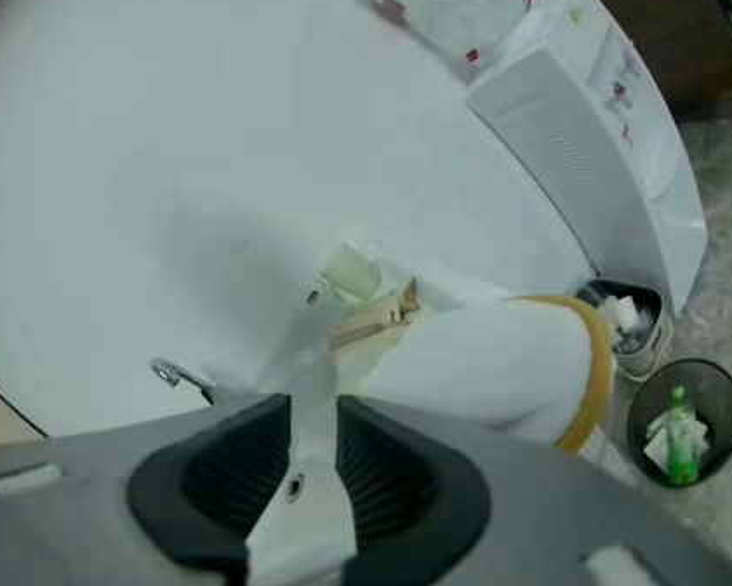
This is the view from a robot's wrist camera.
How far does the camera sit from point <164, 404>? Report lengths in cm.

Approximately 59.0 cm.

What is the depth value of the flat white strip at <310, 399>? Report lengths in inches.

Around 20.3 in.

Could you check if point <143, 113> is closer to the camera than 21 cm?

No.

